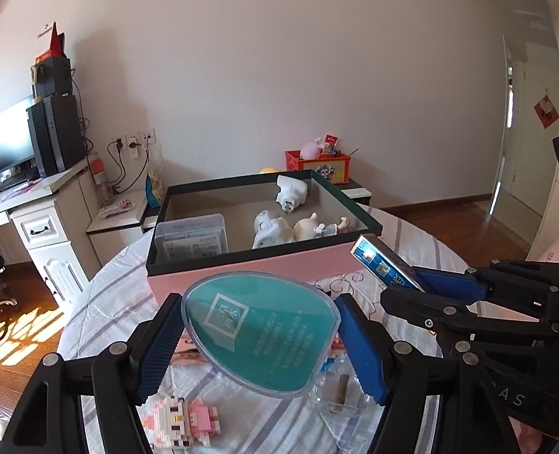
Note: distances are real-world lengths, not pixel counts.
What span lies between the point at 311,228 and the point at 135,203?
110.2 centimetres

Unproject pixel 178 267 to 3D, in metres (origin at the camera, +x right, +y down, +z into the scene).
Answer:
(-0.102, 0.041, 0.240)

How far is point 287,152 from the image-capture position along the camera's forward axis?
1.440 m

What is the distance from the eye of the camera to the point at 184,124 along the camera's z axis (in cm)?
121.4

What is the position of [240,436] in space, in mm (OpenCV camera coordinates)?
(-25, 155, 139)

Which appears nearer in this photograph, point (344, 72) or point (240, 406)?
point (240, 406)

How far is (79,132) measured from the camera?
0.942m

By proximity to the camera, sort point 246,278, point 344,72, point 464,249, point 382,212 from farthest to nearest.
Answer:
point 464,249, point 344,72, point 382,212, point 246,278

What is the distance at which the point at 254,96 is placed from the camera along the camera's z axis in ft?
4.118

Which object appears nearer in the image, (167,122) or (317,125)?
(167,122)

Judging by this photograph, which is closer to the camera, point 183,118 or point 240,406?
point 240,406

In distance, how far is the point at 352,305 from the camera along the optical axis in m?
0.100

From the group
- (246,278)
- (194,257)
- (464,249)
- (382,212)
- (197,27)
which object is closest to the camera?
(246,278)

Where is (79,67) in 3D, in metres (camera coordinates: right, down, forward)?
(-1.056, -0.882, 0.842)

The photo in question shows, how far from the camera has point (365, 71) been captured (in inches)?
52.98

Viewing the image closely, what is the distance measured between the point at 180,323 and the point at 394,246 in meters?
0.332

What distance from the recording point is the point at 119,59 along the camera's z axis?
3.016ft

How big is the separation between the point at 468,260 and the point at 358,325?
73.07 inches

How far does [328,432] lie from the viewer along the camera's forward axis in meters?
0.142

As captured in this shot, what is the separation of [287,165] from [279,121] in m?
0.266

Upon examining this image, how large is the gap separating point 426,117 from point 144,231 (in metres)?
2.072

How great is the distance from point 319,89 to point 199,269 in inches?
55.81

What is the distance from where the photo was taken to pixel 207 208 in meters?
0.454
